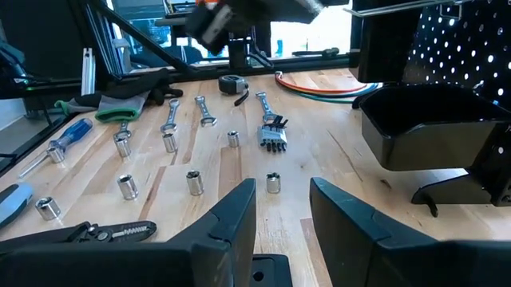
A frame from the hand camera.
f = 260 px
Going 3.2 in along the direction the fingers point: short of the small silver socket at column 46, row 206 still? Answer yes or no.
yes

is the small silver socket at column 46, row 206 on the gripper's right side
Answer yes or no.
no

